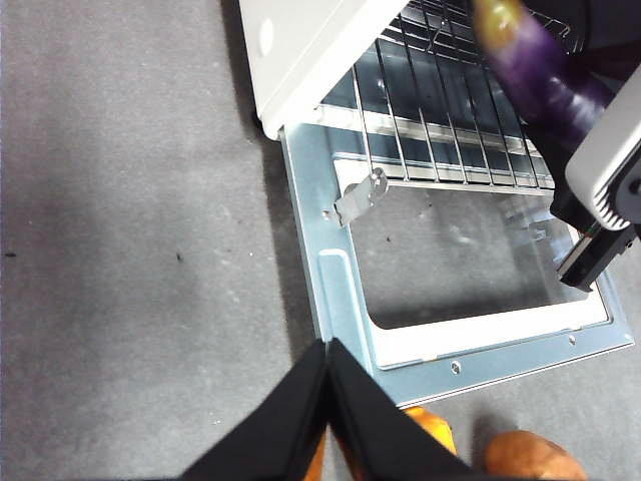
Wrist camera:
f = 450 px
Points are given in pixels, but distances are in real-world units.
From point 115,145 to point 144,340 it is 10.6 cm.
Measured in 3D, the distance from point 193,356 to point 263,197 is 10.5 cm.
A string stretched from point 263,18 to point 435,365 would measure 21.8 cm.
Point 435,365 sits 25.7 cm from the camera.
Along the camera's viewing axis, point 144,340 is 22.3 cm out.
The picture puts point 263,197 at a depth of 28.5 cm.
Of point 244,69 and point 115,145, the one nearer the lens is point 115,145.
